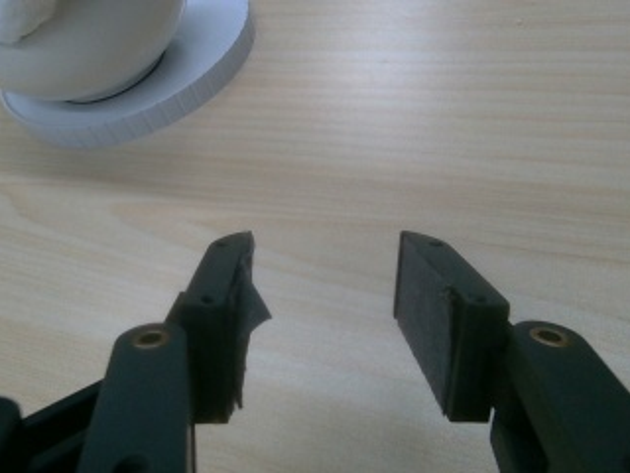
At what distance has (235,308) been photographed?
0.081 meters

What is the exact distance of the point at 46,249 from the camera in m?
0.198

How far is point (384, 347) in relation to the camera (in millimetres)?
153

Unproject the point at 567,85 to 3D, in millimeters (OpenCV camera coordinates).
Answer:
(116, -69, 203)

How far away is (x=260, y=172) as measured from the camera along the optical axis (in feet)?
0.666

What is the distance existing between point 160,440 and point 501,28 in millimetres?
253

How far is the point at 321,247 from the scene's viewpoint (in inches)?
6.98

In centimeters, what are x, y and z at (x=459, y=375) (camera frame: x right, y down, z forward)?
(2.5, 2.4, 7.6)

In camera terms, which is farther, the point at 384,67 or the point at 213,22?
the point at 213,22

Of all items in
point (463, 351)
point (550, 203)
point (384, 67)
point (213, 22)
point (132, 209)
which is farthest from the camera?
point (213, 22)

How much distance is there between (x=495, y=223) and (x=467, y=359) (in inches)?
4.31

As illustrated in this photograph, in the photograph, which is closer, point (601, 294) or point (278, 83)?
point (601, 294)

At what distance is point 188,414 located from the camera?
0.173 feet

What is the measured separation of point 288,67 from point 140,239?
126mm

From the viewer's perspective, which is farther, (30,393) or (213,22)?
(213,22)

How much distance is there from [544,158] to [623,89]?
0.054 m

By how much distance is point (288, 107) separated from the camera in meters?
0.223

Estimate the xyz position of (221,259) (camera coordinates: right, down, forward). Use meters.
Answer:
(-0.020, 0.005, 0.090)

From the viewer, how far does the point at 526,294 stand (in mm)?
156

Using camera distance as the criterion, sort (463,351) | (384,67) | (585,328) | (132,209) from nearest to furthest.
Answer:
(463,351) < (585,328) < (132,209) < (384,67)

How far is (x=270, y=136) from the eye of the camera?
21.4cm

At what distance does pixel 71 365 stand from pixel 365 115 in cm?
17.2
